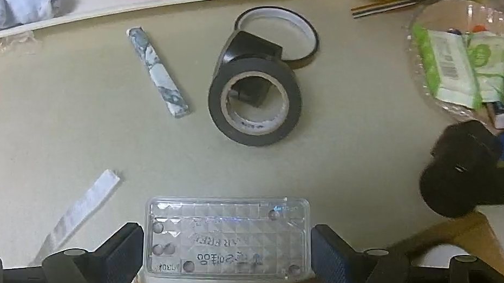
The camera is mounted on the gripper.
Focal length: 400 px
What's the minimum gripper opening that fits around the black tape roll at (x=250, y=133)? Answer: Roughly 7.1 centimeters
